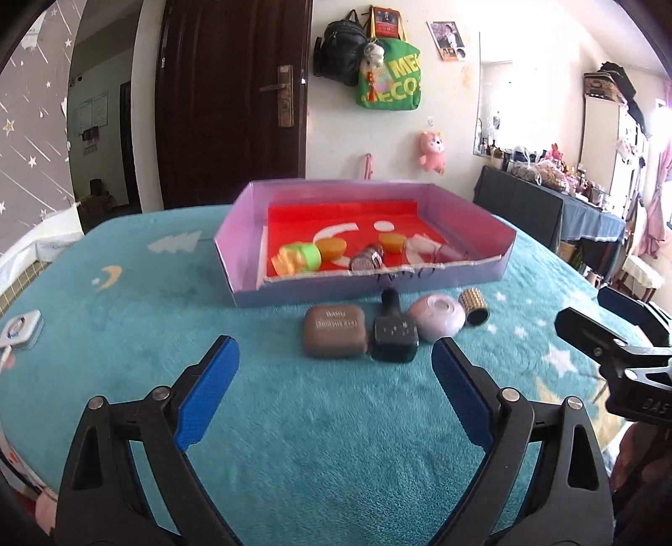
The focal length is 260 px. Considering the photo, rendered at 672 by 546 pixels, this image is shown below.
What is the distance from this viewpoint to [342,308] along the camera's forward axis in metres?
0.204

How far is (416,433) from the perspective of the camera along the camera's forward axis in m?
0.128

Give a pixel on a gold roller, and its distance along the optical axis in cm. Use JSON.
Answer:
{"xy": [476, 307], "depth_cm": 20.0}

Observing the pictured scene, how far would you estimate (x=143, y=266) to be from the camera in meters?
0.278

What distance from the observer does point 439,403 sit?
145 mm

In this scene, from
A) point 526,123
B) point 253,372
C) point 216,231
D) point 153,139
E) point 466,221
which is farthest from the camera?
point 526,123

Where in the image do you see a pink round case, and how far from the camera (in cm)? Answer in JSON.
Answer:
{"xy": [437, 317], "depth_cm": 18.8}

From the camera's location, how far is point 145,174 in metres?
1.115

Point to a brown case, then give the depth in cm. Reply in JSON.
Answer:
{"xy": [336, 331], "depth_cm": 18.2}

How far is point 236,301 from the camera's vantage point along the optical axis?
0.704 feet

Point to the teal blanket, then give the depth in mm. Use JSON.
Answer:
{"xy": [273, 420], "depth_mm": 134}

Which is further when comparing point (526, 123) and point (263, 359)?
point (526, 123)

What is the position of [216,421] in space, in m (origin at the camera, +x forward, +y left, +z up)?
(0.128, 0.073, -0.095)

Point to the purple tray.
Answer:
[244,277]

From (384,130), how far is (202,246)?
1203mm

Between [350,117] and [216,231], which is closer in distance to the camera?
[216,231]

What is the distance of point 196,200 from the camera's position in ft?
3.673

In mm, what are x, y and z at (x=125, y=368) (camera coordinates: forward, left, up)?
(145, 167, -80)

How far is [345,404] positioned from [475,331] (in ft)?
0.445

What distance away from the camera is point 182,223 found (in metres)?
0.405

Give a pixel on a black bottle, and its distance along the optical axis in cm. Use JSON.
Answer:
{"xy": [395, 332], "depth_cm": 18.0}

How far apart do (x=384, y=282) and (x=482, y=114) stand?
1.602 m

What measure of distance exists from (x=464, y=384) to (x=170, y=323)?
22.9cm
